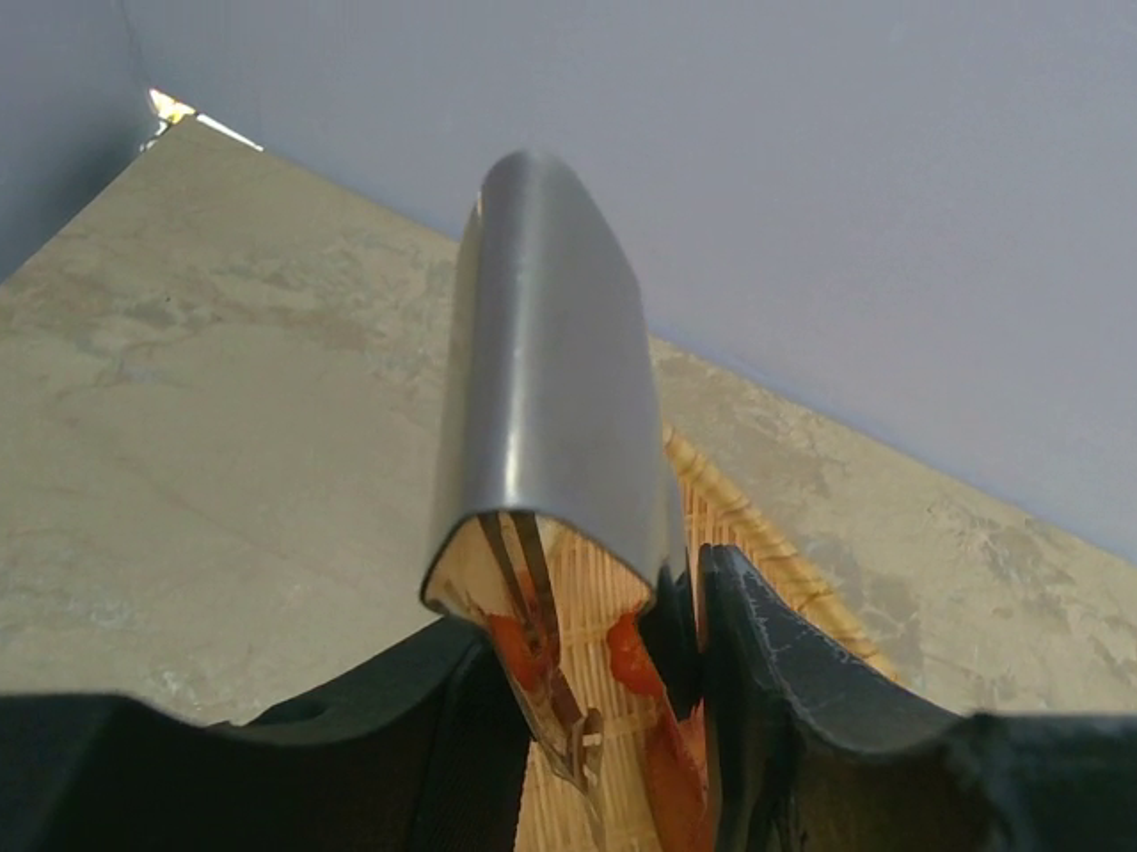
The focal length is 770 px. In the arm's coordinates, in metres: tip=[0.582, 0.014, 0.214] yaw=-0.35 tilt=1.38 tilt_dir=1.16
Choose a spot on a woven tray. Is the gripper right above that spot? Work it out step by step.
Woven tray: pixel (722, 519)
Spot straight below the gripper: (500, 723)
Offset right in the picture: about 0.080 m
Offset up in the picture: about 0.082 m
Picture right, in the arm's axes = (cos(yaw), sin(yaw)) = (cos(-0.35), sin(-0.35)) = (0.939, -0.343)
Picture up, in the arm's axes = (-sin(yaw), cos(yaw)) = (0.343, 0.939)
Move = offset right * picture right + offset up * picture up = 0.080 * (0.939, -0.343) + 0.082 * (0.343, 0.939) = (0.103, 0.050) m
New position = tip + move = (0.582, 0.014) + (0.103, 0.050) = (0.685, 0.064) m
Distance to move = sqrt(0.103^2 + 0.050^2) = 0.114 m
Lined up (within 0.02 m)? 0.114 >= 0.02, so no
